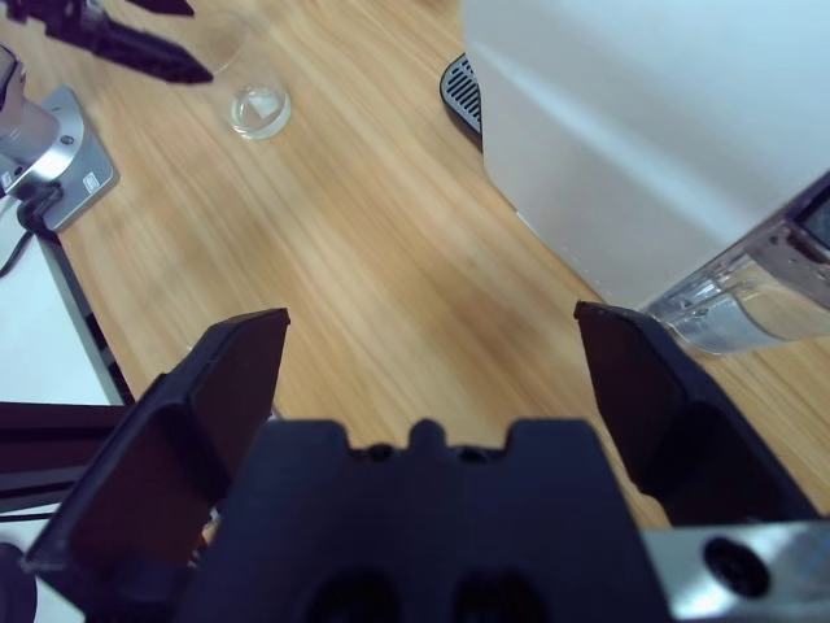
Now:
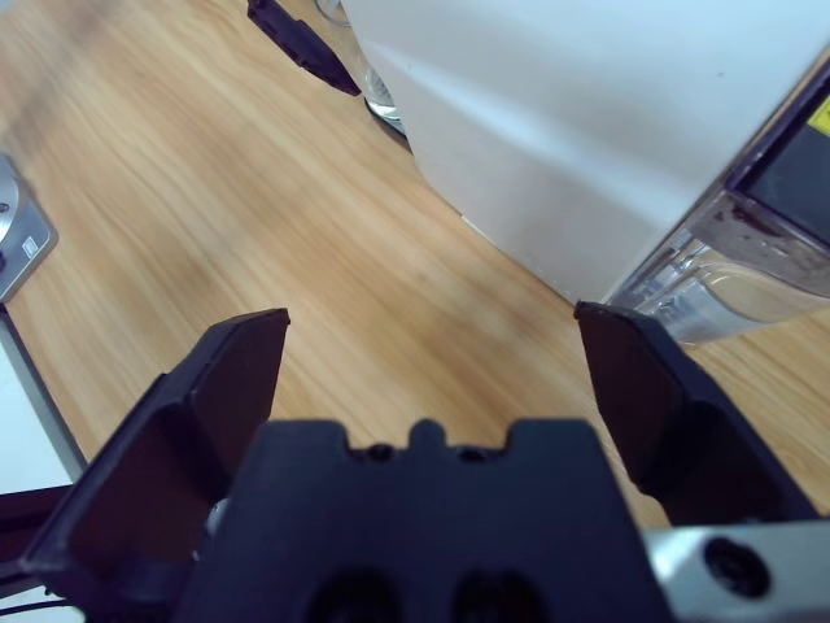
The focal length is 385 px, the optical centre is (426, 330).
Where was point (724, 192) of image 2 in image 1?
[783, 221]
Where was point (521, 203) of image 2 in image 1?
[588, 207]
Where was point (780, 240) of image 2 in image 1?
[820, 266]
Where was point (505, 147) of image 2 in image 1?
[590, 155]
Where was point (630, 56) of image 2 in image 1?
[731, 102]
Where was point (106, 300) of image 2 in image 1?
[165, 244]
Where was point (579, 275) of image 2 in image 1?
[625, 279]
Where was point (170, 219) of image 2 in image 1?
[235, 176]
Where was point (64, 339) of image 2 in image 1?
[118, 275]
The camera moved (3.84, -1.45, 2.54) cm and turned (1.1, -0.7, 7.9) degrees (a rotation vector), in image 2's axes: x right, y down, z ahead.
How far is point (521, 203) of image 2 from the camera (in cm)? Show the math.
Match in image 1: (588, 207)
Lens distortion: small
Without the rotation = (588, 207) rotated by (-1.1, 0.7, -7.9) degrees = (575, 193)
Parallax in x = 575 - 521 = 54 px
Pixels from centre = 575 - 426 = 149 px
Depth = (focal length × move right - pixels from centre × move ahead) / parallax = (385 × 3.84 - 149 × 2.54) / 54 = (1478.4 - 378.46) / 54 = 1099.94 / 54 = 20.4 cm
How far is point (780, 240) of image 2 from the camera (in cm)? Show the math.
Match in image 1: (820, 266)
Lens distortion: too large to triangulate
Depth ≈ 11.3 cm
